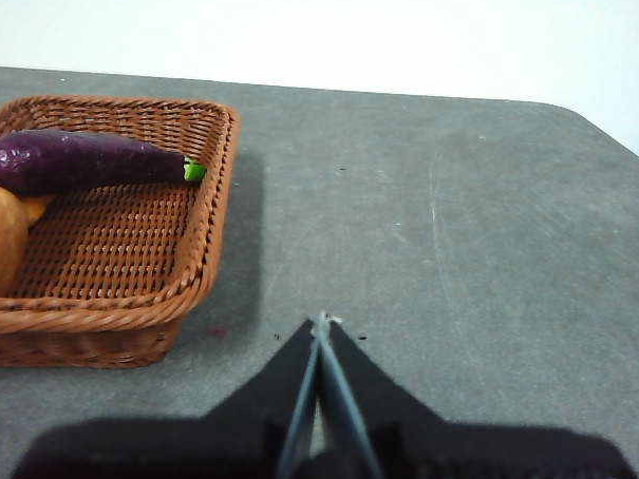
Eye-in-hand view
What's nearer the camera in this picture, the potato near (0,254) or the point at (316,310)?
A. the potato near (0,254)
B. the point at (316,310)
A
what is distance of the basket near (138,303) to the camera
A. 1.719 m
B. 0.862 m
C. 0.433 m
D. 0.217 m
D
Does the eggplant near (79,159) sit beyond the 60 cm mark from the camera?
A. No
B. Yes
A
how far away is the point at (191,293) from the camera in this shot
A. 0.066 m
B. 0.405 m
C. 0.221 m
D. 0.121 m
C
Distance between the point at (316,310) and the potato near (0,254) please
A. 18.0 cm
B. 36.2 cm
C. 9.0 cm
A
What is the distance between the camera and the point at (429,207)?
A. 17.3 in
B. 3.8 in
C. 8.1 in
A
